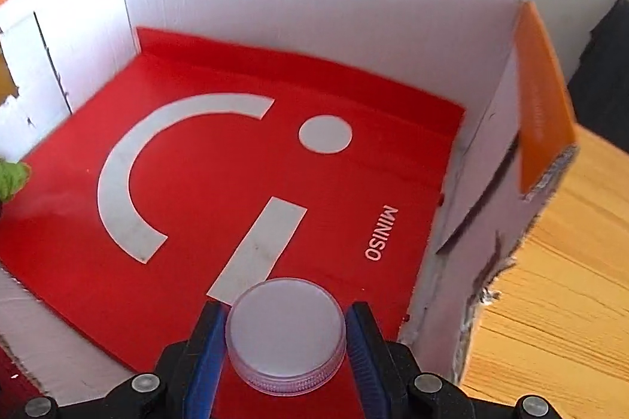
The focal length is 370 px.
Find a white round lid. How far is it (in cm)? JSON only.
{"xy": [285, 327], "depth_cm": 11.1}
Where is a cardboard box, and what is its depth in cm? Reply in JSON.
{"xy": [407, 21], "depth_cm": 16.4}
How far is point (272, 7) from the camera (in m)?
0.186
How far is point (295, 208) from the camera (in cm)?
17.7
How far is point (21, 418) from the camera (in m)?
0.057
